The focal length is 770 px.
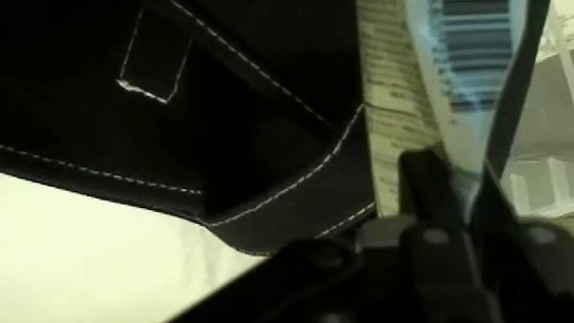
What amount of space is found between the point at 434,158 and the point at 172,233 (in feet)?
2.410

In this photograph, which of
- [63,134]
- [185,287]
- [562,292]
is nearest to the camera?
[562,292]

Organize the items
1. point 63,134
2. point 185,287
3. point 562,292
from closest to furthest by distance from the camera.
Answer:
point 562,292 → point 63,134 → point 185,287

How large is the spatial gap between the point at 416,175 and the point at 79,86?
201mm

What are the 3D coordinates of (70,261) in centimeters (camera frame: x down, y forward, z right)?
(10.6, 85.0, -23.3)

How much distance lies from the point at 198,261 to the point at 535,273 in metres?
0.839

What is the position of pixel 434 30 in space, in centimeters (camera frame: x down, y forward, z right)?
(-2.6, 15.1, 2.9)

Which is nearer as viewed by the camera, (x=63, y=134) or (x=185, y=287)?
(x=63, y=134)

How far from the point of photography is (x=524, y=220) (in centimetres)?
13.3

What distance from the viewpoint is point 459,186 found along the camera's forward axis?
14.9cm

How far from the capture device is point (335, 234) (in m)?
0.321

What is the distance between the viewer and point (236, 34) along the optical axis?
29.3cm

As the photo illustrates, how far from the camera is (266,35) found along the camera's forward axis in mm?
294

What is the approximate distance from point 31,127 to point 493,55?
21.5 cm

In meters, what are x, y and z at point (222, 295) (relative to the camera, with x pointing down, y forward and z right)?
(0.019, 0.112, -0.009)

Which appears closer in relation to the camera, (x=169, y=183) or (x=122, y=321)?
(x=169, y=183)

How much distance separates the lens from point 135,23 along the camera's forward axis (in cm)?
32.4

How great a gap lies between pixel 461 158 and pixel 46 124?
207 millimetres

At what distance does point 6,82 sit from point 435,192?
21.6 centimetres

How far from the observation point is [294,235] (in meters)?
0.329

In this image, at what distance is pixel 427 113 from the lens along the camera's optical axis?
0.523ft

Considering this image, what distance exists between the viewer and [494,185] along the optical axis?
146mm
